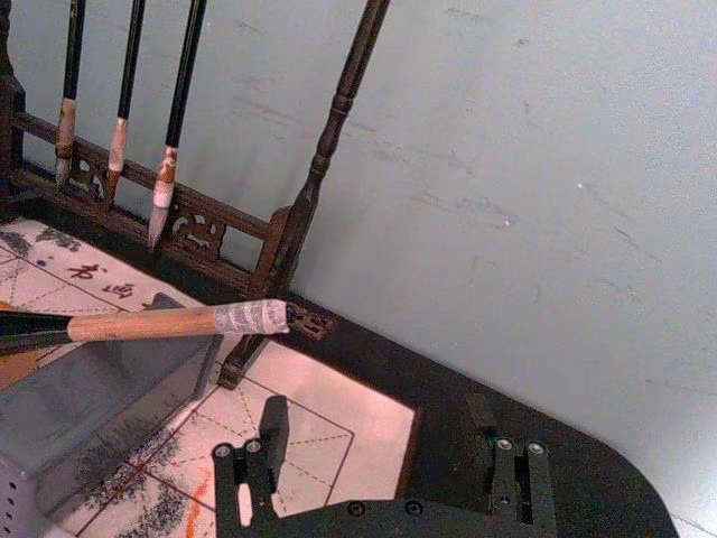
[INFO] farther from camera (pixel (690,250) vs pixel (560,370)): Pixel (560,370)
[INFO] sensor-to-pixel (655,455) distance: 0.423 m
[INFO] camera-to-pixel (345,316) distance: 0.460 m
